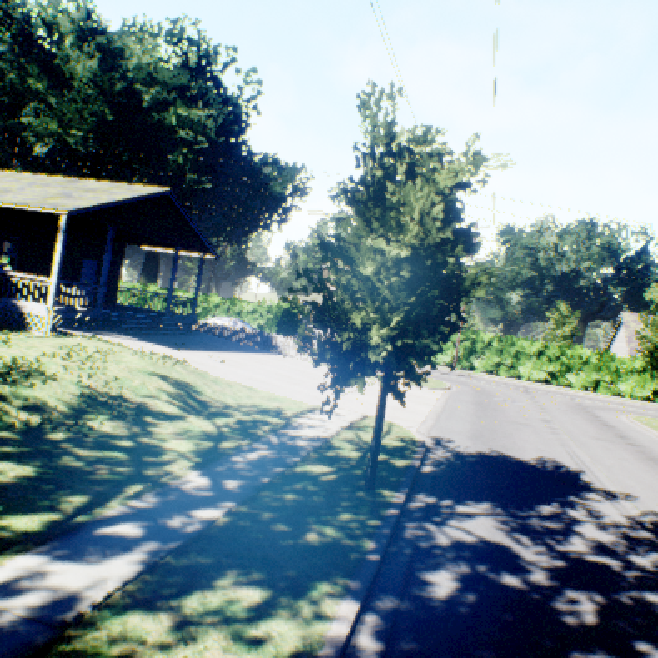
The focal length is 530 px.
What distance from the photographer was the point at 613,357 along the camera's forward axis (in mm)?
40484

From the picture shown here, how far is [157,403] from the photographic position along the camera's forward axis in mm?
12641

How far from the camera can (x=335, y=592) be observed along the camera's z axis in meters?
5.59

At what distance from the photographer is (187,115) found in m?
64.2

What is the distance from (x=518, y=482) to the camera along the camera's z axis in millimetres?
11499

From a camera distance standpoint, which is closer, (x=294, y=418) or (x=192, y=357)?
(x=294, y=418)

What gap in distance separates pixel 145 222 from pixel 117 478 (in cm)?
1749

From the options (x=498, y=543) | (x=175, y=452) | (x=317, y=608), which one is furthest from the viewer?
(x=175, y=452)

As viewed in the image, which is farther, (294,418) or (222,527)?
(294,418)

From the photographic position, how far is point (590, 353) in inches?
1634

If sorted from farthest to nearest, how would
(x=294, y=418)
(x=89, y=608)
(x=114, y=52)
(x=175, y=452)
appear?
(x=114, y=52)
(x=294, y=418)
(x=175, y=452)
(x=89, y=608)

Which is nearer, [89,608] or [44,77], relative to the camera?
[89,608]

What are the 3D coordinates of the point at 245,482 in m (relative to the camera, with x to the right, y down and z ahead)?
(-1.31, 2.42, 8.54)

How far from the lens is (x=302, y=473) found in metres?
9.39

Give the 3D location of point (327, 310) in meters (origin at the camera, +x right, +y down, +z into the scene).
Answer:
(-0.02, -0.30, 8.36)

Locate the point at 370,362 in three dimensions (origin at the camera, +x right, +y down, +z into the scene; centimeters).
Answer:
(67, 52, 842)

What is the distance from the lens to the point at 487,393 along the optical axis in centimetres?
2870

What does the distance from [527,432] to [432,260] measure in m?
11.7

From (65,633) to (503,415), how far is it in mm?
19218

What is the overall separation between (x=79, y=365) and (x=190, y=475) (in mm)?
5808

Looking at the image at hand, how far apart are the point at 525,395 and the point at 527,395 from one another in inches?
9.3

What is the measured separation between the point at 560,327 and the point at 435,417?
5025 centimetres

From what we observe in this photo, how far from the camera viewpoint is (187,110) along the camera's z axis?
64142 millimetres
